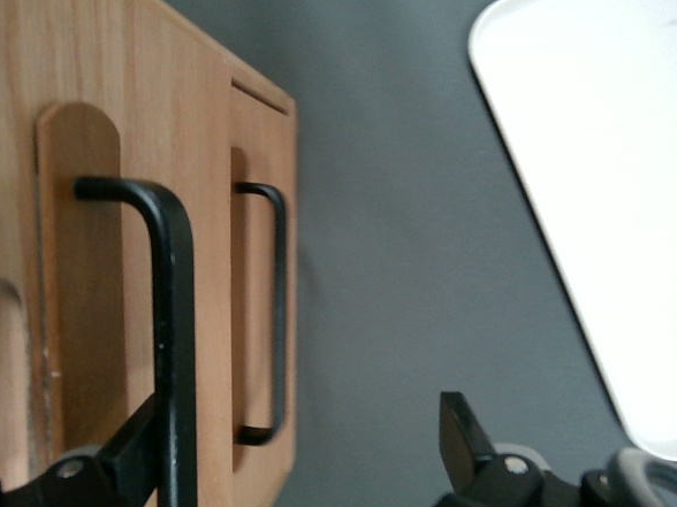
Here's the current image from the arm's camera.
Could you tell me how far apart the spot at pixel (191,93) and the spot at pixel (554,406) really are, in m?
Approximately 0.365 metres.
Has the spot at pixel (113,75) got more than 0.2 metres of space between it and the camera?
No.
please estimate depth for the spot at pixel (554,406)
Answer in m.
Approximately 0.375 metres.
